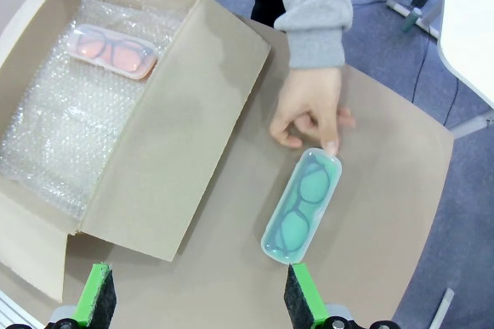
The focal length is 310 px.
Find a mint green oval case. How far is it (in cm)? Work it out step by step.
Location: (294, 221)
Edges: (281, 196), (322, 215)
Size in the image = √((322 − 281)² + (215 − 196)²) = 45 px
Physical size ≈ 6.2 cm
Depth = focal length × physical size / size in the image = 310 × 6.2 / 45 = 42.7 cm
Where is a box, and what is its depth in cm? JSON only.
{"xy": [162, 163], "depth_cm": 35.7}
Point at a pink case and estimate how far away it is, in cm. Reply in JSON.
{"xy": [128, 55], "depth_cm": 41.4}
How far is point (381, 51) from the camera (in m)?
1.323
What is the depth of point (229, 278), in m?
0.408
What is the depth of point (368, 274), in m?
0.400
